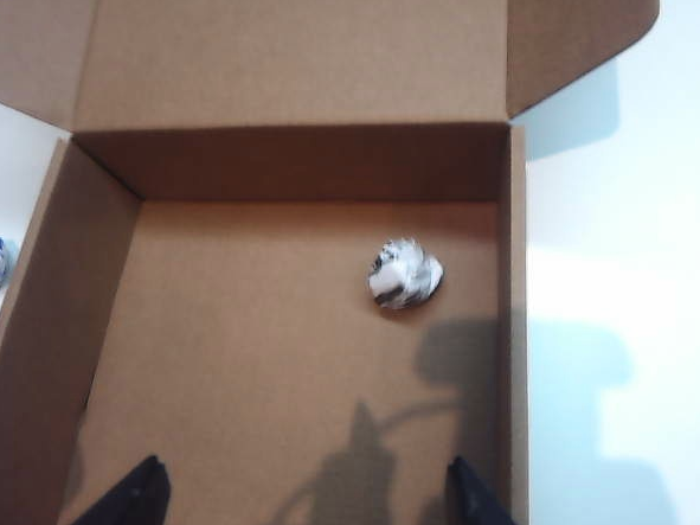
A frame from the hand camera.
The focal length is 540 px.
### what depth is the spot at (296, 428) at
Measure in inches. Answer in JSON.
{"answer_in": 9.5}

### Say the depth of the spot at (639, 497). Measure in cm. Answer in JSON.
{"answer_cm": 20.6}

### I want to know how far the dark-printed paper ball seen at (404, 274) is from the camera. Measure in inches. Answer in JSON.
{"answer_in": 9.1}

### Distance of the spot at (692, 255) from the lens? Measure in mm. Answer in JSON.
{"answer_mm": 233}

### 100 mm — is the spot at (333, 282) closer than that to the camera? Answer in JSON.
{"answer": false}

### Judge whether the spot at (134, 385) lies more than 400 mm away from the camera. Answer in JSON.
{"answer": false}

